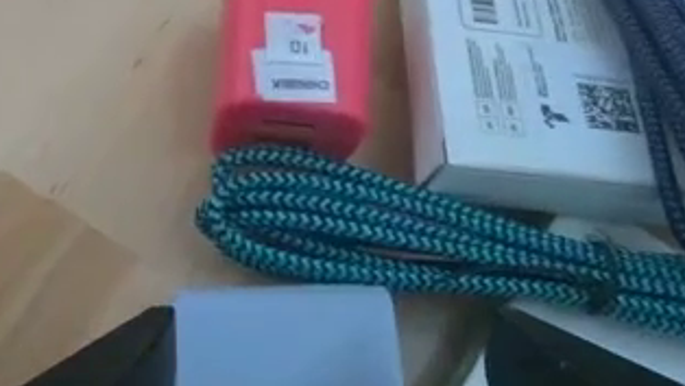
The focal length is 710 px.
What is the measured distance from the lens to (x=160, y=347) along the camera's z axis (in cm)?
9.0

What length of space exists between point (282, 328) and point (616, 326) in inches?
3.01

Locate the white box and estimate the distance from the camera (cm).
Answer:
(526, 73), 16.7 cm

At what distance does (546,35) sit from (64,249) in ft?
0.40

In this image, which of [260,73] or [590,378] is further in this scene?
[260,73]

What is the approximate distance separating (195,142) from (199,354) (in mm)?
59

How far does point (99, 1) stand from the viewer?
176mm

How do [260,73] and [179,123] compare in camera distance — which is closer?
[260,73]

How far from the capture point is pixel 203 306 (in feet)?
0.43

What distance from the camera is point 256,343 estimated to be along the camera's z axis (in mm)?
132

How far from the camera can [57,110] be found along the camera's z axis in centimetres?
16.3

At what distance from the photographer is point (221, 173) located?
6.07 inches

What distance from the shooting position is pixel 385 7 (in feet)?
0.65

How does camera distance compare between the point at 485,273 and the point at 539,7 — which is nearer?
the point at 485,273

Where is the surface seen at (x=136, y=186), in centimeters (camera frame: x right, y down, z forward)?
(-4.8, -0.2, 16.1)

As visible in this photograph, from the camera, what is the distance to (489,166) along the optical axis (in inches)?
6.02

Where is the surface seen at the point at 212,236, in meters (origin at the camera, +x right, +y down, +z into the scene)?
(-0.028, 0.009, 0.151)

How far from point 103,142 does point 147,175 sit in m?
0.01
